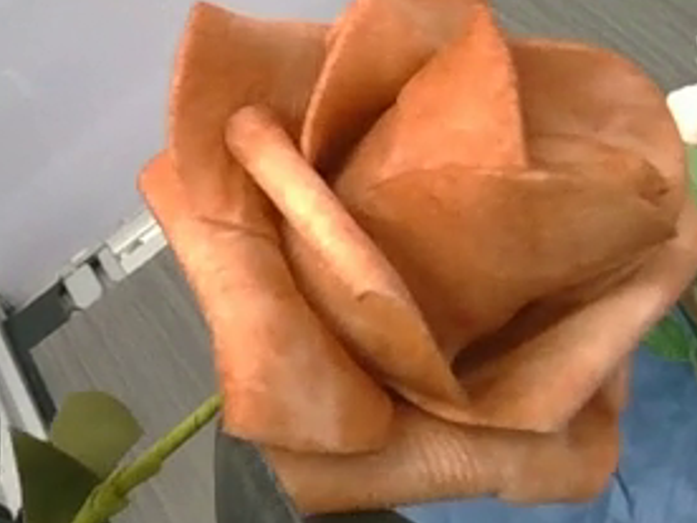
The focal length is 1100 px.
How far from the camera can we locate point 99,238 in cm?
79.0

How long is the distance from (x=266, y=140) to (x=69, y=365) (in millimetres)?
582

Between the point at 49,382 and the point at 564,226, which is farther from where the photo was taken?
the point at 49,382

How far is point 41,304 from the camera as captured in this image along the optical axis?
0.73m

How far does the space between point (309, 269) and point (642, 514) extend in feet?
1.36

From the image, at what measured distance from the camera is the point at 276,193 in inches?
4.78

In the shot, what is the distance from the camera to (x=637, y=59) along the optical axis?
0.64m

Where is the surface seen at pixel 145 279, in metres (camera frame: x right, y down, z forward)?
(-0.130, 0.011, 0.689)

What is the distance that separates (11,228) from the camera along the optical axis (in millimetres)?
743

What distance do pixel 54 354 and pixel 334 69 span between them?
23.25 inches

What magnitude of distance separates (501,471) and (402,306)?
23mm

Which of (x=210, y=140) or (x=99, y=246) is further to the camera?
(x=99, y=246)

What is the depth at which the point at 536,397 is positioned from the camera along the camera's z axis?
0.401ft

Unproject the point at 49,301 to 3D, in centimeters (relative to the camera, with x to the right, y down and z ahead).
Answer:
(-20.5, 2.8, 72.9)

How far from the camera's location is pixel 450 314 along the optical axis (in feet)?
0.41

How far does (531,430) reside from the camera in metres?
0.12

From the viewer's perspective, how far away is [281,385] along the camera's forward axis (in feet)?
0.38

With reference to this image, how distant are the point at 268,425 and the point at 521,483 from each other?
2.9 cm

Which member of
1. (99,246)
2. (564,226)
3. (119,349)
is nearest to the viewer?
(564,226)

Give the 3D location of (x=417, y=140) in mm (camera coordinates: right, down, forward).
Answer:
(7, -13, 122)

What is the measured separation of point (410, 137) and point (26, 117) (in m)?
0.62

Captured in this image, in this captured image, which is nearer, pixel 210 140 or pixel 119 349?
pixel 210 140

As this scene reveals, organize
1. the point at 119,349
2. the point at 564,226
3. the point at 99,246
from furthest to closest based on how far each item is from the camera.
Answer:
the point at 99,246 → the point at 119,349 → the point at 564,226
